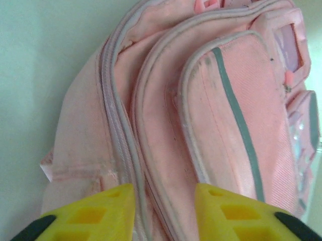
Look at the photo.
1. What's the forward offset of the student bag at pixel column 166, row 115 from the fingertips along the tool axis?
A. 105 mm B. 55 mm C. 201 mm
B. 55 mm
